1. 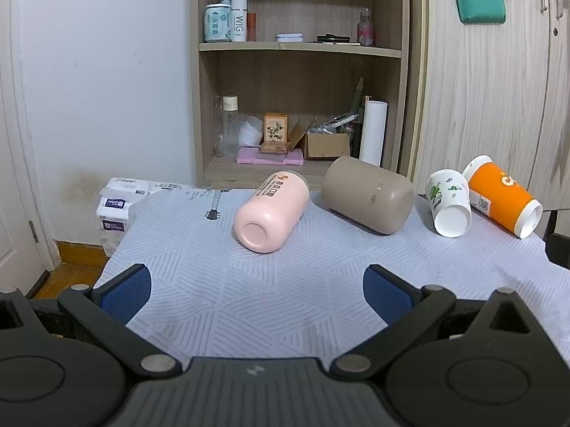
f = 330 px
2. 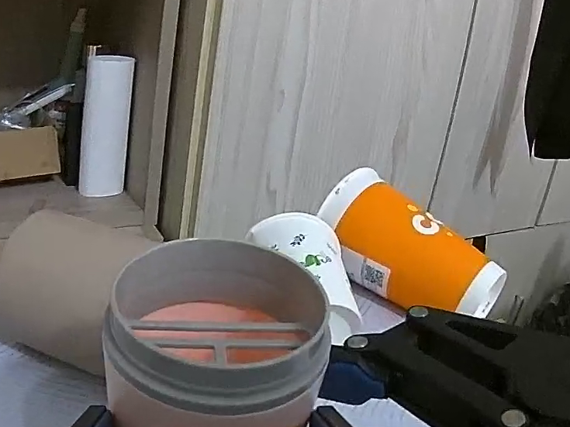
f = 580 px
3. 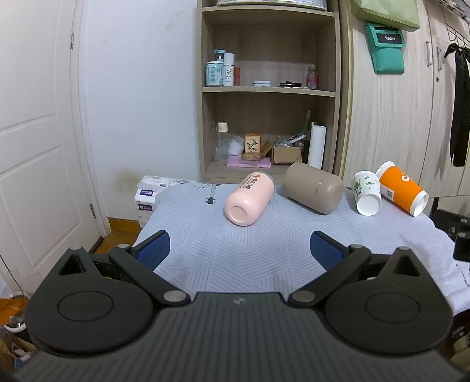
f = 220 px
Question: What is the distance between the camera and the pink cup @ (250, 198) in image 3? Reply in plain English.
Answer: The camera sees the pink cup @ (250, 198) in image 3 at a depth of 33.9 cm.

